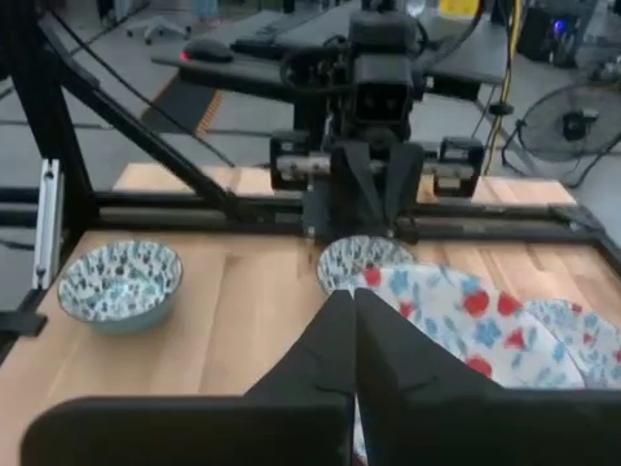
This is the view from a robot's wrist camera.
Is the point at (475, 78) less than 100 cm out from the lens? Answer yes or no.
Yes.
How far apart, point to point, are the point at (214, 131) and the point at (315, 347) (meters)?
2.772
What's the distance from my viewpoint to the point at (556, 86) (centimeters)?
377.3
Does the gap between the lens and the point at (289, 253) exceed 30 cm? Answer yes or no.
Yes.
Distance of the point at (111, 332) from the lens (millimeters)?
417
